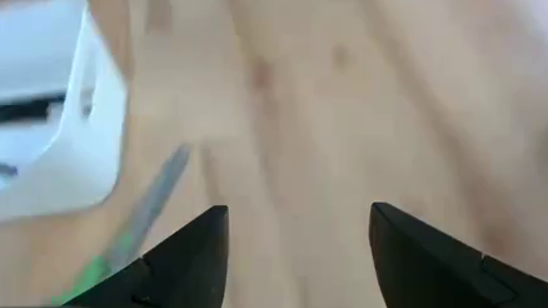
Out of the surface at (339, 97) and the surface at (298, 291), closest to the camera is the surface at (298, 291).
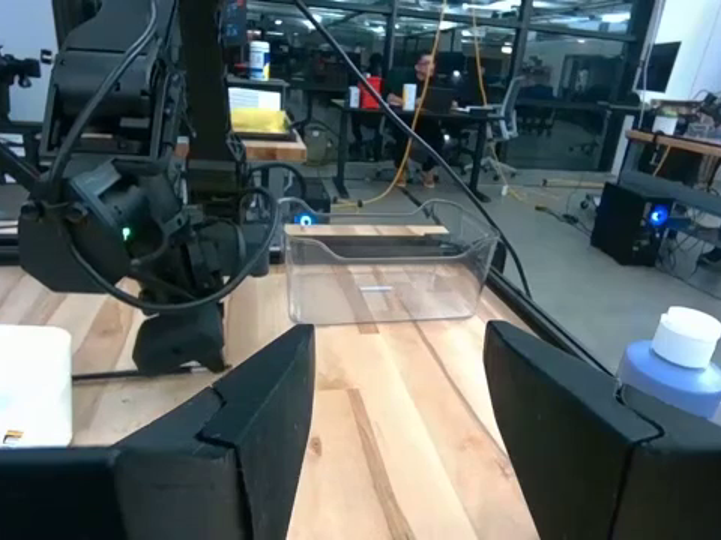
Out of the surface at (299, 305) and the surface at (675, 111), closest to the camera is the surface at (299, 305).
